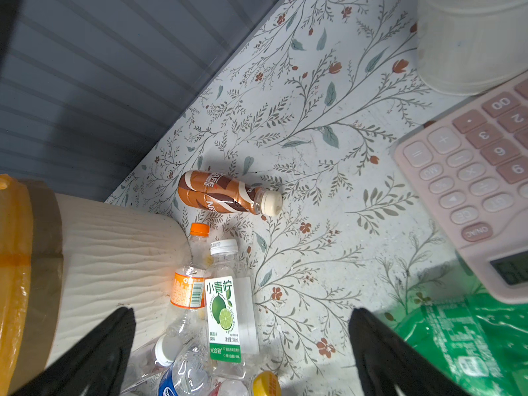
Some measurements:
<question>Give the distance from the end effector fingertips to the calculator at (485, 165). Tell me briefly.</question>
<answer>Distance from the fingertips to the calculator at (485, 165): 226 mm.</answer>
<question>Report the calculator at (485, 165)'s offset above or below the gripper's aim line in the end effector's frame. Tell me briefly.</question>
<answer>Shift 26 mm up.</answer>
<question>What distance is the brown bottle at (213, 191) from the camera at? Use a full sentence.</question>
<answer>The camera's distance to the brown bottle at (213, 191) comes out to 320 mm.</answer>
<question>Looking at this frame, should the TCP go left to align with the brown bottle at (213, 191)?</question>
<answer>Yes.</answer>
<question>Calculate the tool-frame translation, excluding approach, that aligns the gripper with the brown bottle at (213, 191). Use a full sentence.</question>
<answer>It's 39 mm left and 55 mm down in the gripper's frame.</answer>
